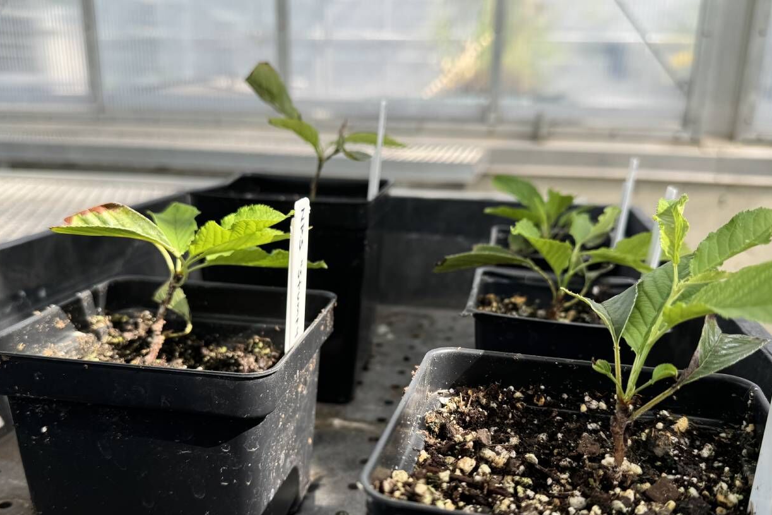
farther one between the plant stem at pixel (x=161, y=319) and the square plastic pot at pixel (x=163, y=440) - The plant stem
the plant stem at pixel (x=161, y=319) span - 0.035 metres
